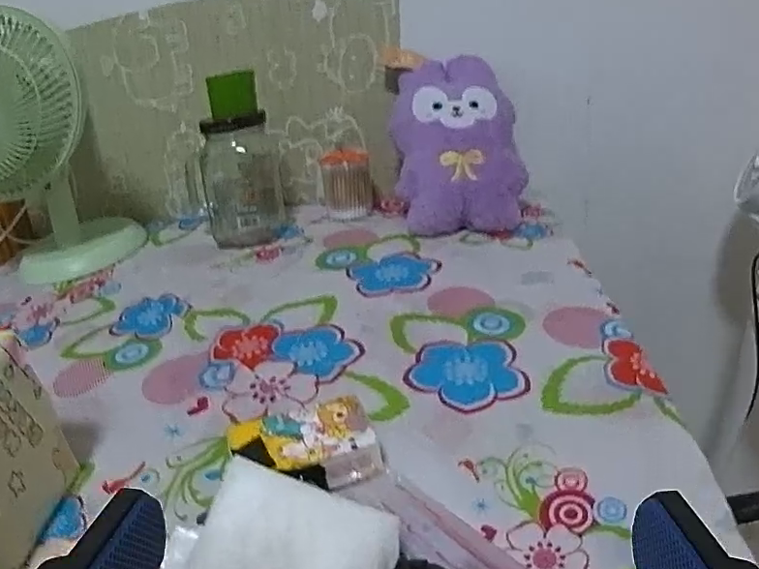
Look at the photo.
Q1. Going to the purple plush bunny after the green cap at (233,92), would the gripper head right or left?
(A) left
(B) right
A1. B

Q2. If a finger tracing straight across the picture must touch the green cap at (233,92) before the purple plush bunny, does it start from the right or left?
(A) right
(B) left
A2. B

